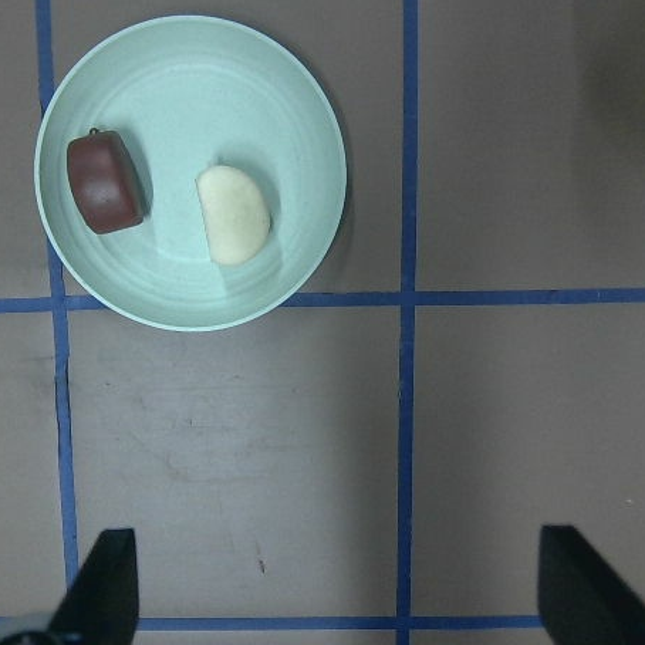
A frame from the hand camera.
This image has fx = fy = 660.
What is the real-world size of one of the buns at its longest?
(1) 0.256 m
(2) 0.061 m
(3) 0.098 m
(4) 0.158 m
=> (2) 0.061 m
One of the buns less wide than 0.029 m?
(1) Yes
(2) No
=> (2) No
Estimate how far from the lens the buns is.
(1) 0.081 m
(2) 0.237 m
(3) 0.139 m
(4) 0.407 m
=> (4) 0.407 m
